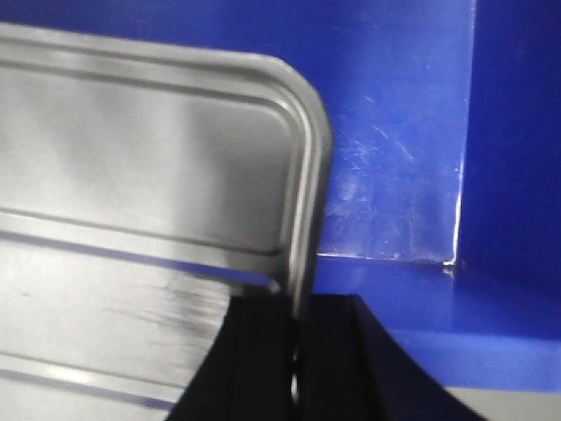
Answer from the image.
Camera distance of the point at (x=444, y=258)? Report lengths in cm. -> 33.3 cm
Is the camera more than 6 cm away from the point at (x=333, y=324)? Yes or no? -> yes
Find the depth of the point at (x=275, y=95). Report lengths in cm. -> 11.2 cm
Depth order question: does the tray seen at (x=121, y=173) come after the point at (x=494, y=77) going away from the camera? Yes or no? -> no
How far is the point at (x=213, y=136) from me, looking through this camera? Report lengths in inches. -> 4.7 in
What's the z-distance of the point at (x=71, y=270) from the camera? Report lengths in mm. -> 129 mm
